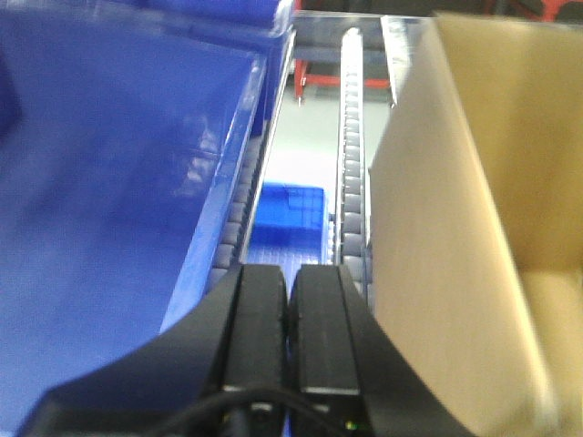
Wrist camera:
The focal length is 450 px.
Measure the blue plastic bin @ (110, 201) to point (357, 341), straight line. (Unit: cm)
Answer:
50.0 centimetres
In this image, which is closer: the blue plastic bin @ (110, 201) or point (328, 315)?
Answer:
point (328, 315)
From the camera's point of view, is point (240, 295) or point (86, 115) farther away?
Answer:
point (86, 115)
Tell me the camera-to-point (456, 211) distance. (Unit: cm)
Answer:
24.4 centimetres
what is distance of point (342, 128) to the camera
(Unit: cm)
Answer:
73.2 centimetres
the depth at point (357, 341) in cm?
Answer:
8.8 centimetres
